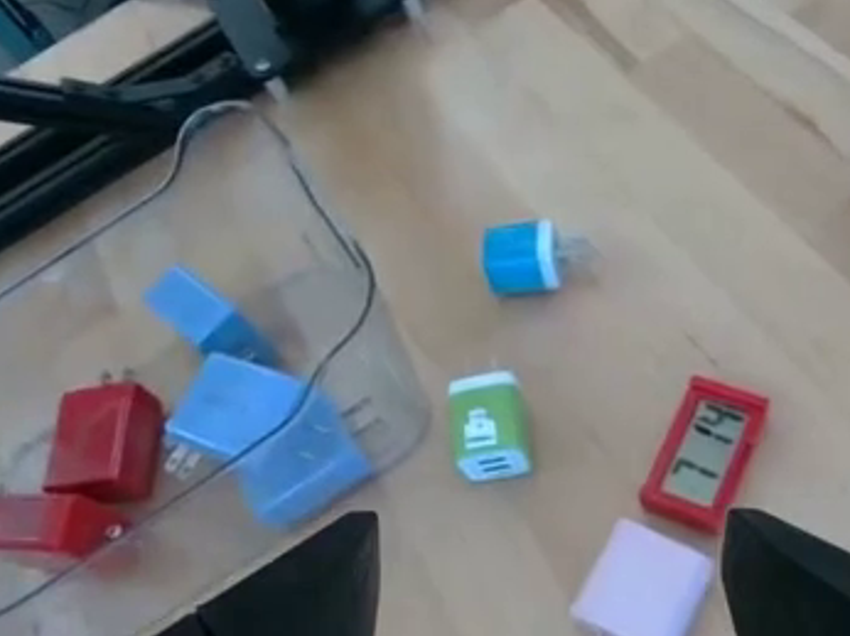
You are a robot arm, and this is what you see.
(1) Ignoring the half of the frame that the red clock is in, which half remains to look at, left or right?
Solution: Left
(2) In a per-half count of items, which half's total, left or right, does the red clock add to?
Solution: Right
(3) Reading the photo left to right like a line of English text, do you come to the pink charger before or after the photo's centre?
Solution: After
